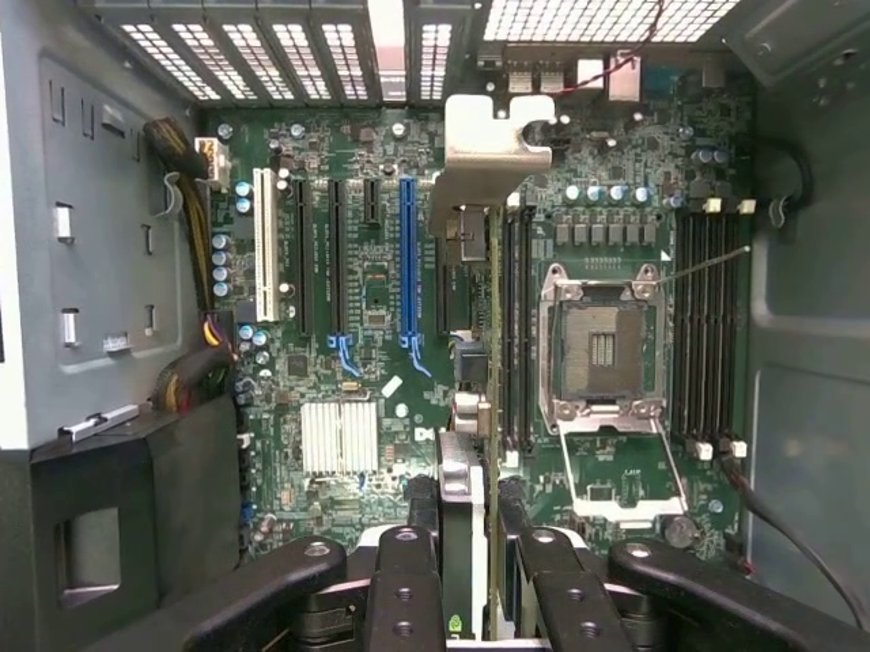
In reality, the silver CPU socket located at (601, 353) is 0.076 m wide.
